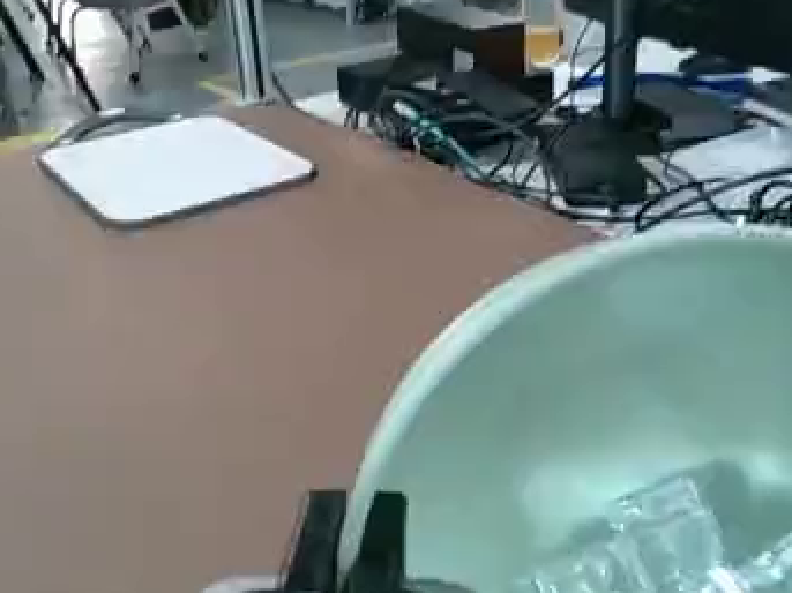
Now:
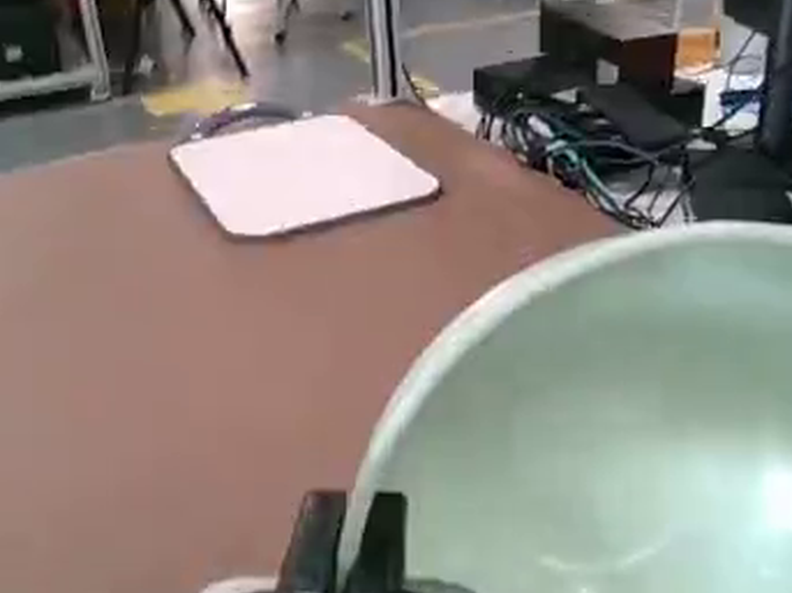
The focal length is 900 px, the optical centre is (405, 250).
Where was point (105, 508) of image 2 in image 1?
[12, 458]
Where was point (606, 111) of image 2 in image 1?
[465, 92]
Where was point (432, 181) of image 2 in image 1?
[307, 164]
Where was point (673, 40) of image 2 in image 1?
[521, 30]
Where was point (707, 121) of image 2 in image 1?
[557, 98]
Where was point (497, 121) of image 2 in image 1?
[363, 113]
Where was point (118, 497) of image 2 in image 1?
[25, 448]
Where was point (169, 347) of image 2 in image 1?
[61, 320]
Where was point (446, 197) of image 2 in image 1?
[322, 177]
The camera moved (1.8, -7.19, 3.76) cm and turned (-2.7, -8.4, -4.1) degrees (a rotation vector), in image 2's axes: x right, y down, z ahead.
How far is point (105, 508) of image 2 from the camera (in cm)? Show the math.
Match in image 1: (12, 458)
Lens distortion: small
With the camera's turn undone = (12, 458) rotated by (2.7, 8.4, 4.1) degrees = (152, 382)
Parallax in y = 382 − 508 = -126 px
Pixels from centre = 382 − 250 = 132 px
Depth = (focal length × move down − pixels from centre × move ahead) ÷ parallax = (900 × (-7.19) − 132 × 3.76) ÷ (-126) = (-6471 − 496.32) ÷ (-126) = -6967.32 ÷ (-126) = 55.3 cm
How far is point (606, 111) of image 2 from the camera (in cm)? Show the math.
Match in image 1: (465, 92)
Lens distortion: small
With the camera's turn undone = (465, 92) rotated by (2.7, 8.4, 4.1) degrees = (614, 54)
Parallax in y = 54 − 111 = -57 px
Pixels from centre = 54 − 250 = -196 px
Depth = (focal length × move down − pixels from centre × move ahead) ÷ parallax = (900 × (-7.19) − (-196) × 3.76) ÷ (-57) = (-6471 − (-736.96)) ÷ (-57) = -5734.04 ÷ (-57) = 100.6 cm
